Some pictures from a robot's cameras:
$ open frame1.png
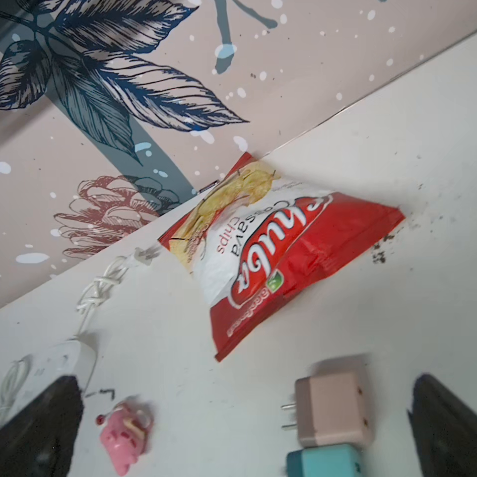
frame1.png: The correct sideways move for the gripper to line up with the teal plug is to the right.
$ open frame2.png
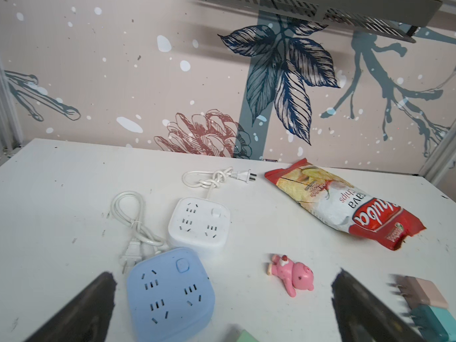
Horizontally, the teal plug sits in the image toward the right.
